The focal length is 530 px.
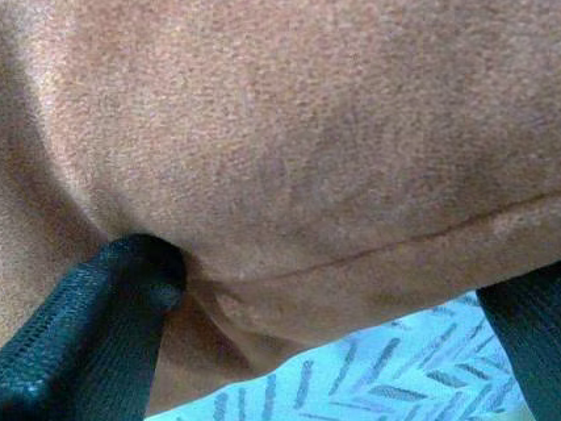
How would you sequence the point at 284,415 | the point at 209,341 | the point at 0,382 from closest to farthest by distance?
the point at 0,382 < the point at 209,341 < the point at 284,415

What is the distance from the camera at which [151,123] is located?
74 mm

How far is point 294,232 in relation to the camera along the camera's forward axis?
0.247ft

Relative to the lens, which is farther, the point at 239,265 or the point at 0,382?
the point at 239,265

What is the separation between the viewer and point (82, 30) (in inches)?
3.00

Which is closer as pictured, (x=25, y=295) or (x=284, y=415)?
(x=25, y=295)

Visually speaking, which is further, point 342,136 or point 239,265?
point 239,265

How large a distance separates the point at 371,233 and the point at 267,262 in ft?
0.067

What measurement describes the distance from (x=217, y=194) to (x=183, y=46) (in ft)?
0.064

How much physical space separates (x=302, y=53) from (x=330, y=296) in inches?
1.72

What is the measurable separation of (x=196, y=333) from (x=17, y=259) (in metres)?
0.038

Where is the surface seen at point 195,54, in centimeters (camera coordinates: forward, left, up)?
(6.7, 1.1, 2.0)

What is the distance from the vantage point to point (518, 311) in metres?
0.078

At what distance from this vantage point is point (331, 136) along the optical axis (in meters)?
0.062

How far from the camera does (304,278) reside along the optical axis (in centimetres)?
8.7

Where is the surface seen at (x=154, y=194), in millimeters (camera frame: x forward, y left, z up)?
(79, 19, 2)

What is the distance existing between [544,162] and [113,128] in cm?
5.8

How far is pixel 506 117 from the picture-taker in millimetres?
58

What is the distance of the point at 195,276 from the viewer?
9.8cm

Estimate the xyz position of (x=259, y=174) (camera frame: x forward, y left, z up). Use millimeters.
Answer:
(68, 3, 5)

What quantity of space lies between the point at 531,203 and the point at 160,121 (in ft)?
0.161

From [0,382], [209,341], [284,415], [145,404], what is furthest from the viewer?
[284,415]

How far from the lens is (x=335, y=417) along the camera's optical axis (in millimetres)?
277
